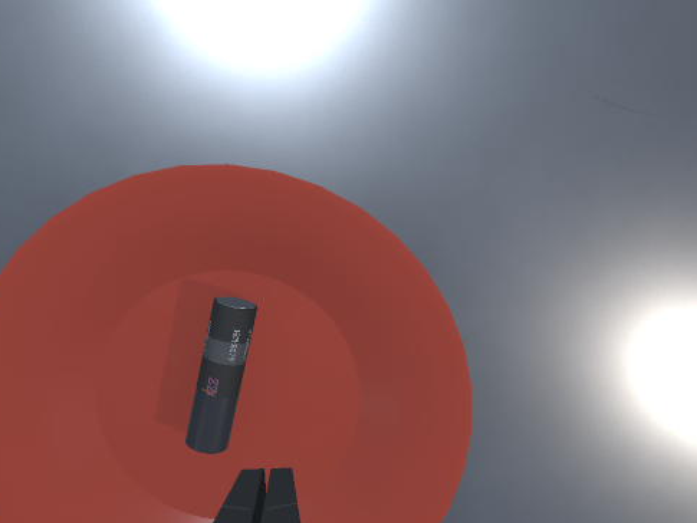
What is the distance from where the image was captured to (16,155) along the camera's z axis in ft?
0.67

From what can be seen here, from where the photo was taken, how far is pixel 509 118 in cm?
21.0

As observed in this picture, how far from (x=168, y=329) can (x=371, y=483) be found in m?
0.09

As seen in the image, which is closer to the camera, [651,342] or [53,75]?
[53,75]

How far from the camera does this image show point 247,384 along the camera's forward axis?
8.53 inches

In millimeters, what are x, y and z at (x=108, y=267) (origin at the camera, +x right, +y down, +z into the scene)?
(-77, 2, 201)

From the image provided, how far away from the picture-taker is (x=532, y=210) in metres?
0.22

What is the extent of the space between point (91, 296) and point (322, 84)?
10.2 centimetres

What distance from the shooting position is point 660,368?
8.94 inches

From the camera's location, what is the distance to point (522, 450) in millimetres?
230

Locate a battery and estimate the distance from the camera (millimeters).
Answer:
(220, 374), 201 millimeters

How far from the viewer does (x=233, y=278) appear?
0.21 metres

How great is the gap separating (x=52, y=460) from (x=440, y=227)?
0.15 meters

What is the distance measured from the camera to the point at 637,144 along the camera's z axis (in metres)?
0.21

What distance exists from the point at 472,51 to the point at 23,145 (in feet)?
0.49

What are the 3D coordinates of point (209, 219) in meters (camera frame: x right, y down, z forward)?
(-0.044, -0.013, 0.197)

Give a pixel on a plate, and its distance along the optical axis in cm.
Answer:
[135, 348], 21.3 cm
